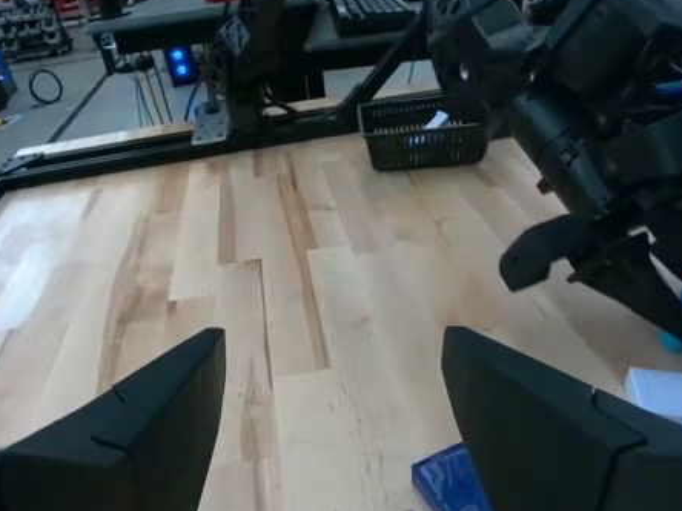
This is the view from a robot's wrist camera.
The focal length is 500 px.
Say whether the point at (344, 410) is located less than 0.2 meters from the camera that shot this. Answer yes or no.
no
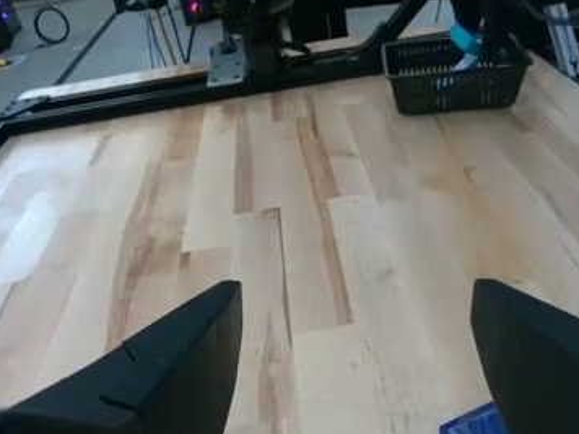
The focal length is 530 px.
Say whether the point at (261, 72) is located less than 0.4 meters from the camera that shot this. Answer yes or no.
no
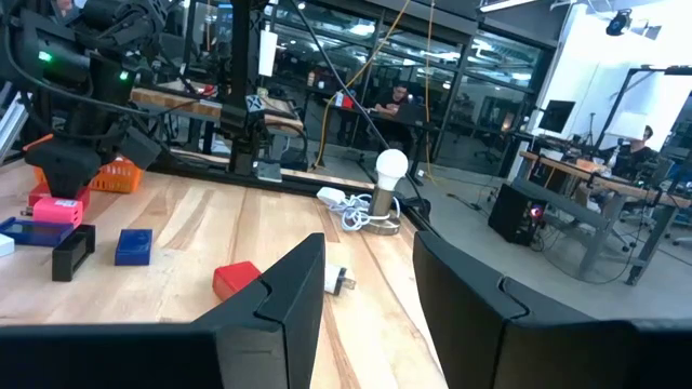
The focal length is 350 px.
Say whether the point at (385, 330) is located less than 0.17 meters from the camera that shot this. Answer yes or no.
no
